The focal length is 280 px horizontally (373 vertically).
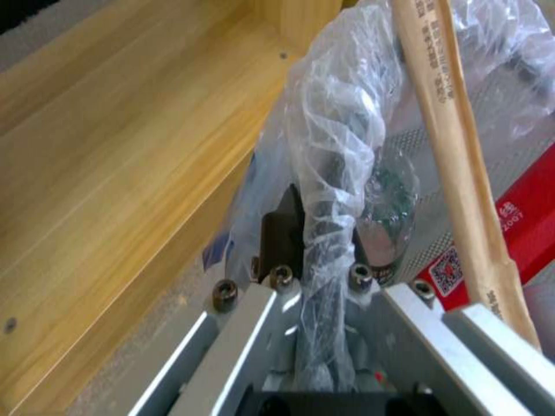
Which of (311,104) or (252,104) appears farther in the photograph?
(252,104)

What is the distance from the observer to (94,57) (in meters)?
0.494

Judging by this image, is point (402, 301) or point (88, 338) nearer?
point (402, 301)

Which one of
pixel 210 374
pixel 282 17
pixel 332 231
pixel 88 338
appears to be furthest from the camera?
pixel 282 17

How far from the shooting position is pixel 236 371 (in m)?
0.068

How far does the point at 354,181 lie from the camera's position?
0.111m

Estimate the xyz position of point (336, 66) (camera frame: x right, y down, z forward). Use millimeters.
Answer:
(26, -46, 120)

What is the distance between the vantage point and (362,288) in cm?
9.8

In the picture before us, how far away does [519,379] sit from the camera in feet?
0.211

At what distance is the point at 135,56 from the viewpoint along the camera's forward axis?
1.634 ft

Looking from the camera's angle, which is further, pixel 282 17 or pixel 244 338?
pixel 282 17

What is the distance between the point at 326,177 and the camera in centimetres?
11.2

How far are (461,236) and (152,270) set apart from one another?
0.373m

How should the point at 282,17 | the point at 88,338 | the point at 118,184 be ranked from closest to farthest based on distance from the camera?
the point at 88,338 < the point at 118,184 < the point at 282,17

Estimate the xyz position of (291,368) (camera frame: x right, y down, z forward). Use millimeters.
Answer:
(6, 42, 100)

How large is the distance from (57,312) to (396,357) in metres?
0.405

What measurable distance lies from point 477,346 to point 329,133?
0.072 metres

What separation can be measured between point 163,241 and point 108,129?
180 millimetres

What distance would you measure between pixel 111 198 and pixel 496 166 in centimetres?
43.5

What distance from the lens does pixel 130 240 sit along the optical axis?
37.8 centimetres

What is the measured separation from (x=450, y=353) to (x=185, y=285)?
1.394ft

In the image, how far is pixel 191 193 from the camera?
1.336 ft

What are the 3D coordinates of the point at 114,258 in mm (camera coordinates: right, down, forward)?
(-213, 48, 369)
